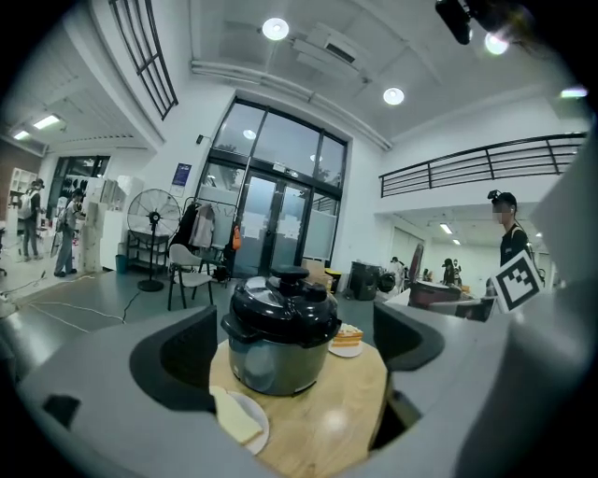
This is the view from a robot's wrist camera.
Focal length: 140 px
Which sits in front relative to the camera, the cooker at pixel (279,340) or pixel (288,116)?
cooker at pixel (279,340)
How far into the scene is pixel (358,139), counting from the camera (feet)? Digits only.
12.3
If you stretched a string from pixel (239,275) straight to the cooker at pixel (279,340), how long would it be (feet)? Digits only.
10.3
Pixel (367,175) vs pixel (217,182), which is nearer the lens?
pixel (217,182)
Distance of pixel (232,176) from the lens (feet)? Digits only.
9.2
what depth is pixel (357,189) at
I need it in feet. Digits only.
12.3
distance camera pixel (239,275)
I need it in feet. Digits only.
9.8
What is the direct line distance between pixel (232,176) and pixel (357,189) (feet)? Digits only.
10.8
